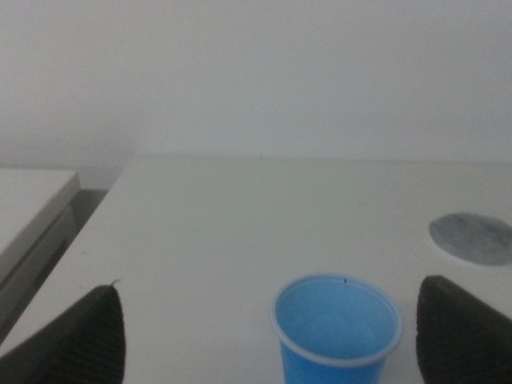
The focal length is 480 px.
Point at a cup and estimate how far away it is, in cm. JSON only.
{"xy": [336, 319], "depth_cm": 30.7}
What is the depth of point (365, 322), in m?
0.300
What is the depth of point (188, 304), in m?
0.386
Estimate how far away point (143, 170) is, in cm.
61.3
